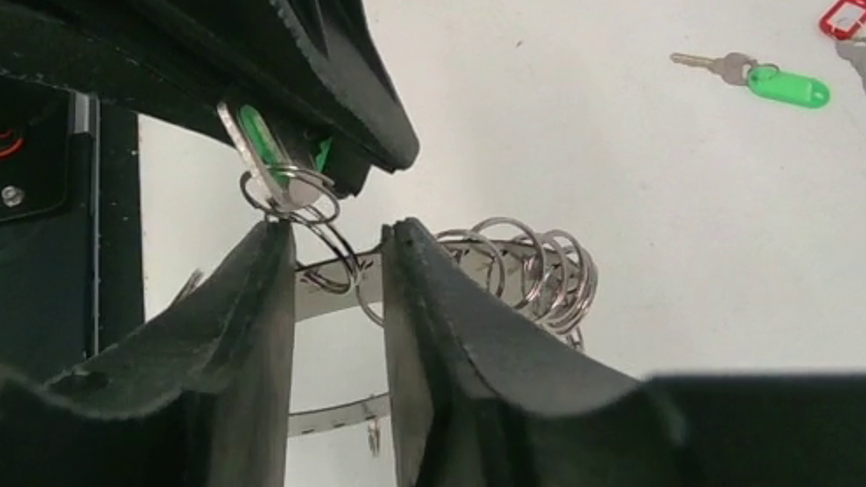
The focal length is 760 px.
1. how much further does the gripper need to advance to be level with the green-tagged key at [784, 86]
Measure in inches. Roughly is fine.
About 10 in along the axis.
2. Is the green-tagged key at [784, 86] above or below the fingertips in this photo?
The green-tagged key at [784, 86] appears above the fingertips in the photo.
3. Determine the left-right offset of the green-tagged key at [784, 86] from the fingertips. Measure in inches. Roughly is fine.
Probably 11 in right.
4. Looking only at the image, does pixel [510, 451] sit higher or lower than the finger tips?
Pixel [510, 451] is lower in the image.
